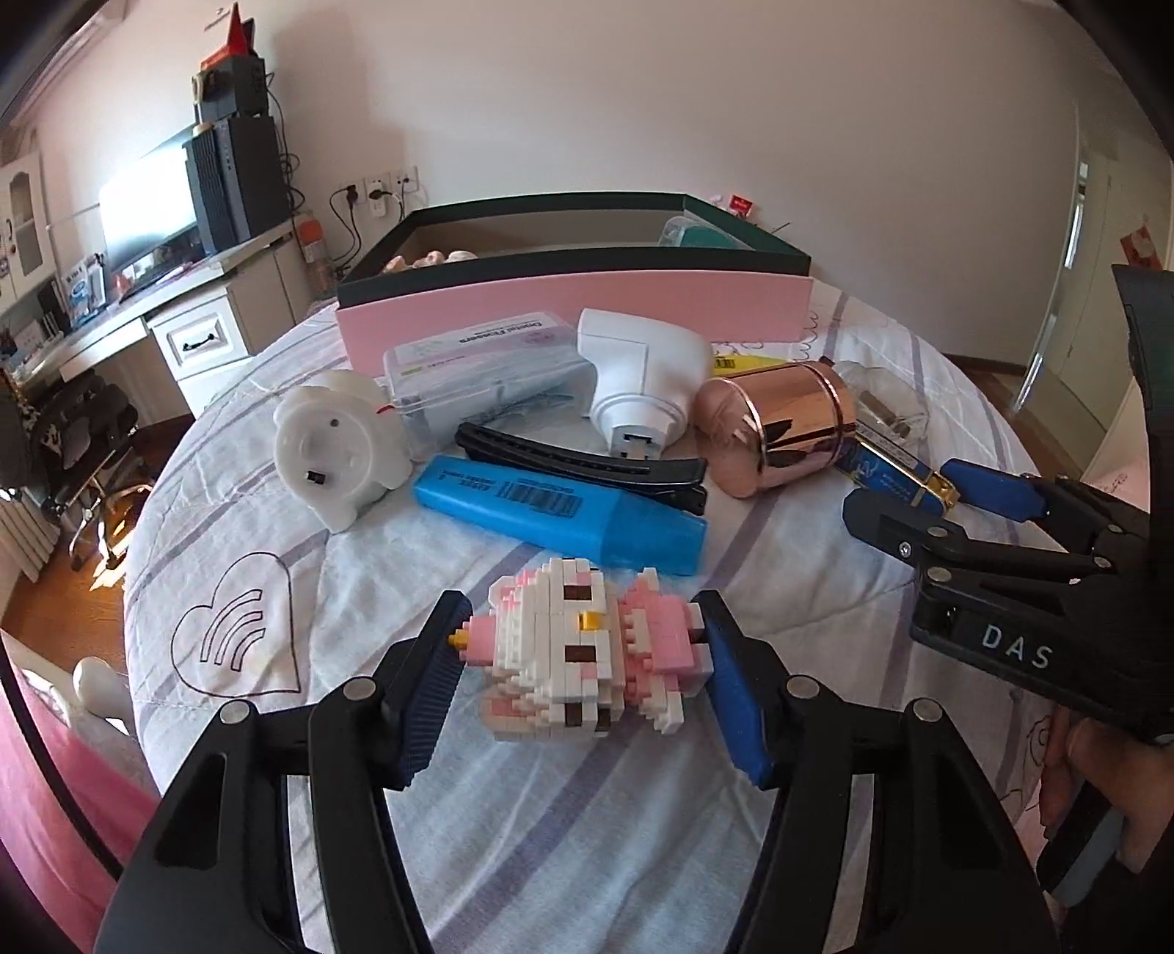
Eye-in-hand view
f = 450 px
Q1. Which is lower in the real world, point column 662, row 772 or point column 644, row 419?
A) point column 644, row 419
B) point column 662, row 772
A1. B) point column 662, row 772

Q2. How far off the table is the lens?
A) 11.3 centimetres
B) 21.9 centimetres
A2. A) 11.3 centimetres

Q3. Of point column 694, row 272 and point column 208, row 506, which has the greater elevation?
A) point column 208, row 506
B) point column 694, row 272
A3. B) point column 694, row 272

